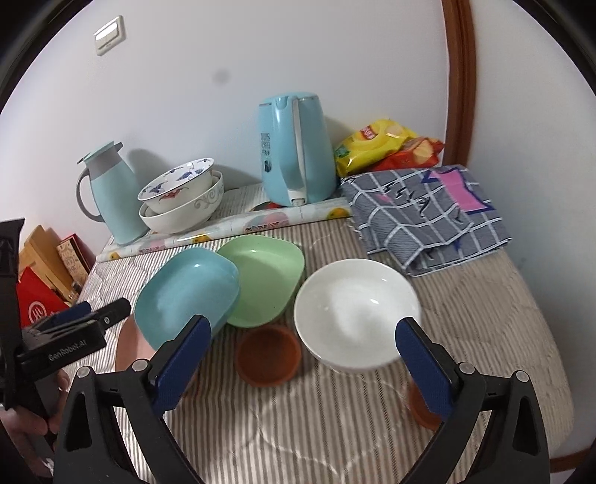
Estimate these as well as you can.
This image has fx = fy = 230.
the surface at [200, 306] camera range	10.0 inches.
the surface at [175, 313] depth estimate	10.3 inches.
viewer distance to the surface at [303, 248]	14.0 inches.
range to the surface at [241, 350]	8.8 inches.
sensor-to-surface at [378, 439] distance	6.3 inches.
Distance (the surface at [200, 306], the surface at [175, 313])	1.8 inches.
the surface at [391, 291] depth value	9.1 inches.
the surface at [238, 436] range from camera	6.9 inches.
